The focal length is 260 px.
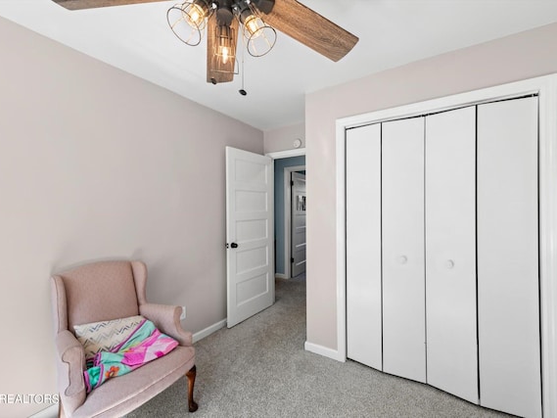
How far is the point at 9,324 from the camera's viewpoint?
148 cm

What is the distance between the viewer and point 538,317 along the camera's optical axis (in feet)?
4.97

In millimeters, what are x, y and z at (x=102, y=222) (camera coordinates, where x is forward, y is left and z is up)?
(1901, 1290, -101)

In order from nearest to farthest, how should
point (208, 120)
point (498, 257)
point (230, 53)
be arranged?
point (230, 53) → point (498, 257) → point (208, 120)

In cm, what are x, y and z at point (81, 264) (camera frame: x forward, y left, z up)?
(178, 134, -38)

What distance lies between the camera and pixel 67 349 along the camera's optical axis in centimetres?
129

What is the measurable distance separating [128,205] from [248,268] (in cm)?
152

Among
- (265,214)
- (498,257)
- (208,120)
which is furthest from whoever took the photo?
(265,214)

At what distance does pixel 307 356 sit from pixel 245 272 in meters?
1.16

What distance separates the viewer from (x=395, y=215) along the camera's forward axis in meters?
1.96

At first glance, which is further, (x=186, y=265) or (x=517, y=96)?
(x=186, y=265)

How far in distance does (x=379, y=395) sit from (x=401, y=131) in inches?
75.6

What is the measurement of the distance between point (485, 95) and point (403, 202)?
2.75 feet

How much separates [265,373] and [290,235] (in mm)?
3034

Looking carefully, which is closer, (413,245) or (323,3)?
(323,3)

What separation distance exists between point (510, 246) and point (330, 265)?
1.24m

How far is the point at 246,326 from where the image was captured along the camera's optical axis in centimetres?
286

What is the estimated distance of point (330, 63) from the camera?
6.21ft

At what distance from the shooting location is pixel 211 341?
2.56 meters

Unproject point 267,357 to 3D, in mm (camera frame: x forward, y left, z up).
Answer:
(2251, 93, -1308)

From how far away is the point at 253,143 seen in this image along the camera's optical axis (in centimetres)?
336

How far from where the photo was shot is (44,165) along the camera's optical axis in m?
1.63

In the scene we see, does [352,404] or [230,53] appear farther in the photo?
[352,404]
